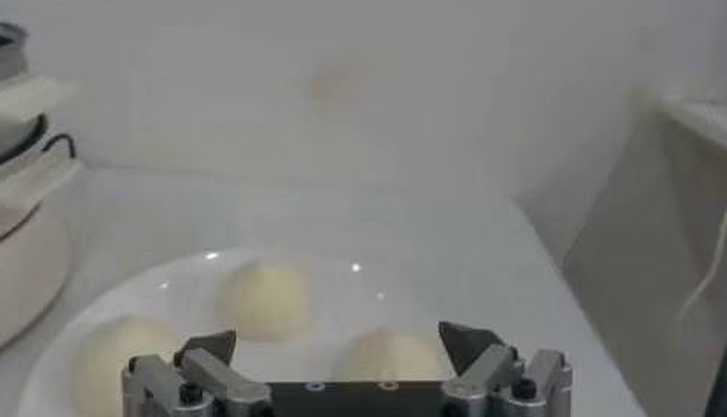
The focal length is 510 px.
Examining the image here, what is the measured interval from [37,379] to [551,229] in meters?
0.627

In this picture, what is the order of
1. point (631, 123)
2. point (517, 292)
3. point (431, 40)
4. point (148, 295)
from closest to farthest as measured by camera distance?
1. point (148, 295)
2. point (517, 292)
3. point (431, 40)
4. point (631, 123)

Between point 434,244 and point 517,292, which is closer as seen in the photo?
point 517,292

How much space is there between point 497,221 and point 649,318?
30.6 centimetres

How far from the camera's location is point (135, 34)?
0.571m

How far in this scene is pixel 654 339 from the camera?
2.606ft

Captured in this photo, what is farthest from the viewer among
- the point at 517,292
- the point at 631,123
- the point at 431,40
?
the point at 631,123

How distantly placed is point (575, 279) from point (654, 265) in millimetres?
105

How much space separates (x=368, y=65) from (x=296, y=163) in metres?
0.152

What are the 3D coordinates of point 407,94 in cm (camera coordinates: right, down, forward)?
(5.1, -13.8, 62.3)

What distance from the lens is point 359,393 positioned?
0.158 meters

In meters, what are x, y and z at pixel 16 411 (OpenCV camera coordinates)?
(-0.237, 0.139, 0.319)

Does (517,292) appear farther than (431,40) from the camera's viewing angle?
No

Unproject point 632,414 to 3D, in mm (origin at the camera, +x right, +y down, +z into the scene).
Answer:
(211, 163, 413)

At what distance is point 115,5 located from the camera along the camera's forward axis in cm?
55.7

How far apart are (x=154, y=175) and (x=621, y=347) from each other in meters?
0.734

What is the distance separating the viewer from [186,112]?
61.6 cm

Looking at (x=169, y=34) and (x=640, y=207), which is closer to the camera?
(x=169, y=34)

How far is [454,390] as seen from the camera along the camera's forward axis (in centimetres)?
15.5

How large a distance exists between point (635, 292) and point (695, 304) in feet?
0.263

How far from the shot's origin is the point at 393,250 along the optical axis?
0.588 m

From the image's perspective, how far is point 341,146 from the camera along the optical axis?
0.648m

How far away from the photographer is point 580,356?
18.39 inches
